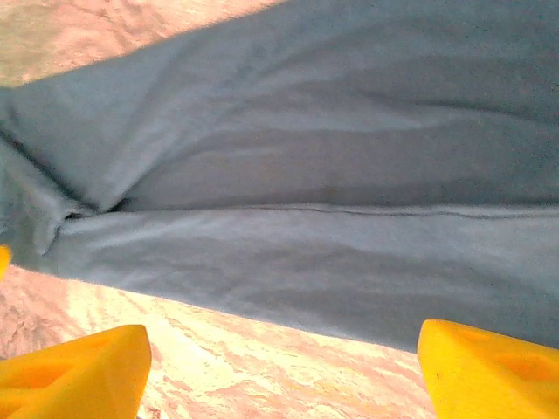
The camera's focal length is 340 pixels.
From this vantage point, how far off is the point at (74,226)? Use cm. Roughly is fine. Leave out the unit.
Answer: 35
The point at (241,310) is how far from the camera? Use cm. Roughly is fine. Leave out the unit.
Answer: 25
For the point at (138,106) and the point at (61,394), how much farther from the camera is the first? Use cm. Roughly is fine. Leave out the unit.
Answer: 22
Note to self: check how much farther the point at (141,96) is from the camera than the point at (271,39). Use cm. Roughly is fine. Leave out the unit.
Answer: 7
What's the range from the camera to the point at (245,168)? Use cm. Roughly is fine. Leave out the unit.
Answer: 23
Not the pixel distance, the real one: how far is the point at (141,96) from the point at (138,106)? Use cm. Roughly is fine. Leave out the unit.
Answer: 1
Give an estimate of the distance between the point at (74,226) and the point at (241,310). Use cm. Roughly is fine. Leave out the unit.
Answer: 22
